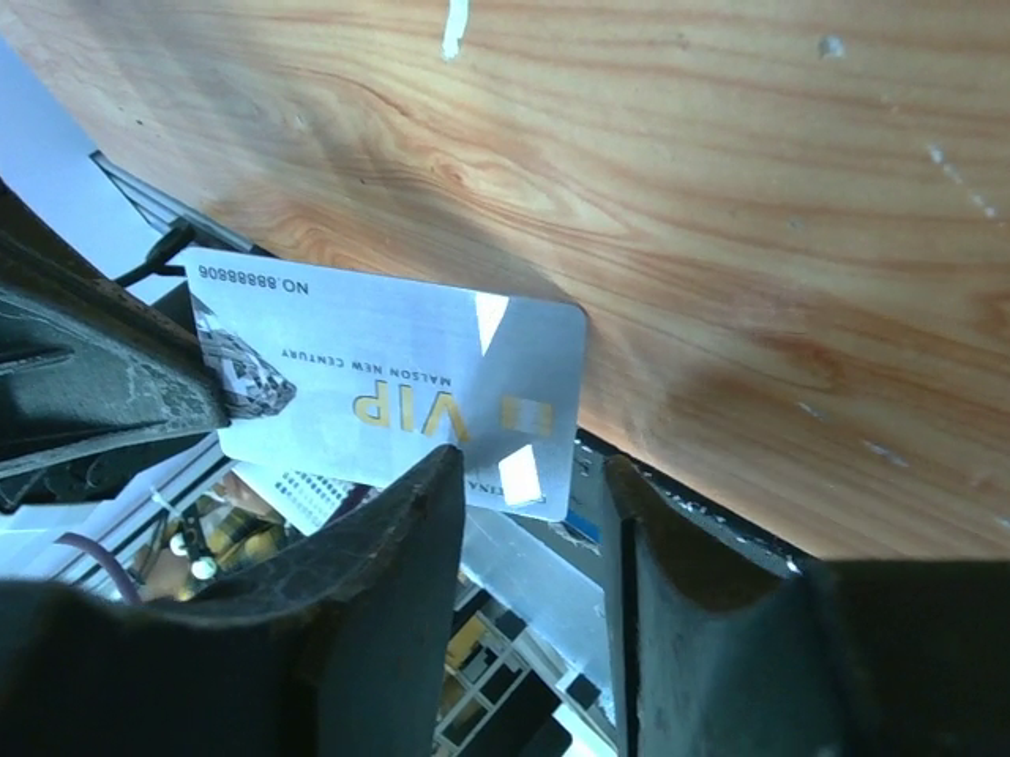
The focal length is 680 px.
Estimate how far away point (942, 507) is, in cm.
9.1
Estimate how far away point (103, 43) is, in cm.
25.4
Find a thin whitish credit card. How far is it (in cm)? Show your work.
Pixel: (376, 366)
Endpoints: (206, 357), (576, 414)
Size in the image = √((576 − 206)² + (414 − 357)²) = 374 px
Actual size ≈ 8.4 cm
Depth = focal length × actual size ÷ size in the image = 680 × 8.4 ÷ 374 = 15.3 cm
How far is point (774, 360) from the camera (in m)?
0.096
